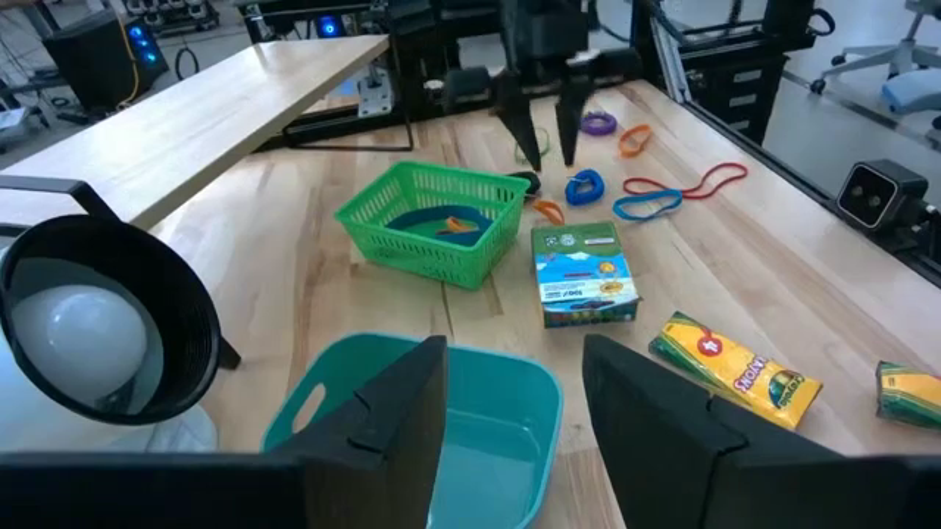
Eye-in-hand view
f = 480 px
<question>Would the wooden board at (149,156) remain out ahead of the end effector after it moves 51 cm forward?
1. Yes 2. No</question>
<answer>2</answer>
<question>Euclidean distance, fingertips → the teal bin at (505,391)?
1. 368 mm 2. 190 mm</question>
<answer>2</answer>
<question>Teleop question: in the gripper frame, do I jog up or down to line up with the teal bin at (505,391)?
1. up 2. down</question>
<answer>2</answer>
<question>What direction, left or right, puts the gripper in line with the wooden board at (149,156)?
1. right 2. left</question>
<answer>2</answer>
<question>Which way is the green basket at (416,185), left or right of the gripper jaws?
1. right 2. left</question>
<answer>2</answer>
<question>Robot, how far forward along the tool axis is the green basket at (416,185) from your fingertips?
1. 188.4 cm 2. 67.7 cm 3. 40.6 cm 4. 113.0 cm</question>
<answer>3</answer>
